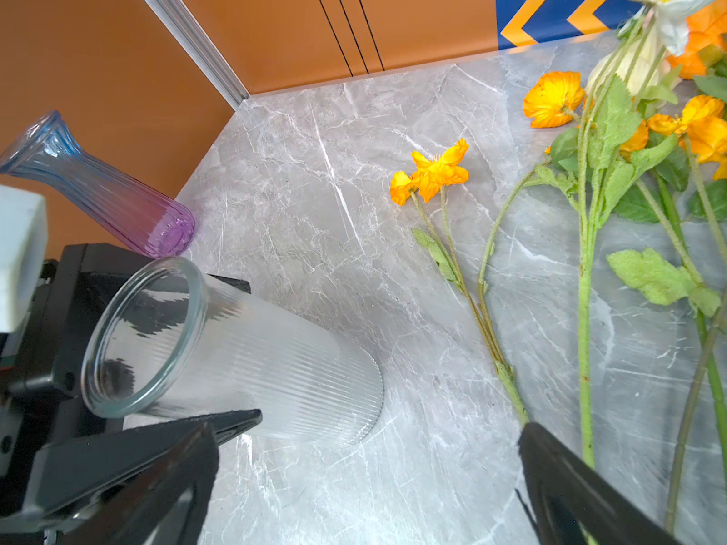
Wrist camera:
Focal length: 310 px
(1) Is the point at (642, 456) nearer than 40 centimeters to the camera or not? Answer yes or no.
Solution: yes
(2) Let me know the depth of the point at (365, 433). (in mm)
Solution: 269 millimeters, roughly.
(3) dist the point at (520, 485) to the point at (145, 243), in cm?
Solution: They're about 57.7 centimeters apart.
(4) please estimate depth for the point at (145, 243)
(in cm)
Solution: It's 50.3 centimeters away.
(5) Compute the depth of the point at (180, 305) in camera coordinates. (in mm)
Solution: Depth: 161 millimeters.
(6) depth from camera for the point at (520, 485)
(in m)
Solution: Roughly 0.216 meters.
